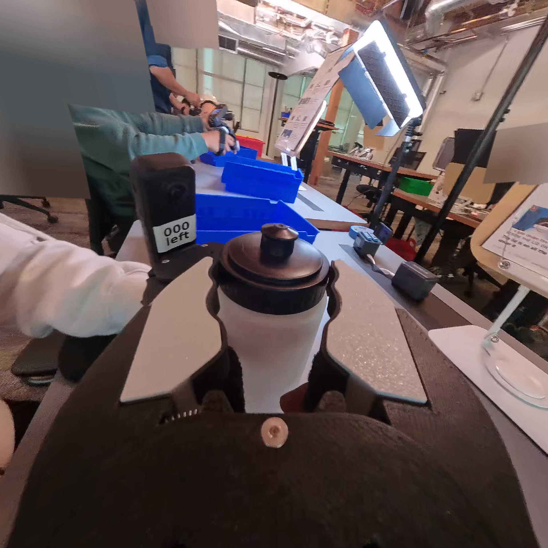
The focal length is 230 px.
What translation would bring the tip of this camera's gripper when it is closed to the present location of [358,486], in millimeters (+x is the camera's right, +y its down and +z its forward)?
(18, 48, -102)

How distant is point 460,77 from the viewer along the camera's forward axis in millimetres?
4223

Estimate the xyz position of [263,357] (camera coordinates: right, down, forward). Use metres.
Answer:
(-0.006, 0.047, 0.129)

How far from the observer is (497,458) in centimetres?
5.0

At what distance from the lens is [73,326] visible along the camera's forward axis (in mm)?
277

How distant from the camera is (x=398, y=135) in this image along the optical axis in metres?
3.748

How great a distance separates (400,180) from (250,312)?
2.594 m

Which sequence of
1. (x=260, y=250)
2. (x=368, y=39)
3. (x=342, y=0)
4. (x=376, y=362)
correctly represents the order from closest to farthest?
(x=376, y=362), (x=260, y=250), (x=368, y=39), (x=342, y=0)

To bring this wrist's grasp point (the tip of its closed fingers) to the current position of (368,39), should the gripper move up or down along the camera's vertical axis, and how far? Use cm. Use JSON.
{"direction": "up", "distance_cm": 63.2}

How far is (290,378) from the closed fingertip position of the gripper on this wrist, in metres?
0.075

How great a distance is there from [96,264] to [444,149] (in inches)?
130.86

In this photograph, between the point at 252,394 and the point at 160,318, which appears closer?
the point at 160,318

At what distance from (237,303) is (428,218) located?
2180 mm

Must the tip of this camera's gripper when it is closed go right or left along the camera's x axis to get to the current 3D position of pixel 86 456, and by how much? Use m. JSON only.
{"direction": "left", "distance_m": 0.038}

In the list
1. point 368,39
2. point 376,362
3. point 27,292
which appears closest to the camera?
point 376,362

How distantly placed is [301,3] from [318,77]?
4018 mm

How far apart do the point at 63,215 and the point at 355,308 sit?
9.122ft

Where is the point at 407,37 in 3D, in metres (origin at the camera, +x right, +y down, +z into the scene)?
(2.296, -4.074, 3.957)

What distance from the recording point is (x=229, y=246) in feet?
0.427

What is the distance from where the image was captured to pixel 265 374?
0.136m

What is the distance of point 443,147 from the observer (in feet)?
8.281

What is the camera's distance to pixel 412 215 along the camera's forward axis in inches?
78.20

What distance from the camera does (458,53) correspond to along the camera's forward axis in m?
4.229

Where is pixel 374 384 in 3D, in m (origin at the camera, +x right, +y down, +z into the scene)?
(0.028, 0.031, 0.064)

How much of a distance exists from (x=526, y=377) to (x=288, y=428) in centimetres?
52.2

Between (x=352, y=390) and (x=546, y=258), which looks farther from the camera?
(x=546, y=258)

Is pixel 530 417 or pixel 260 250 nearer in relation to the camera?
pixel 260 250
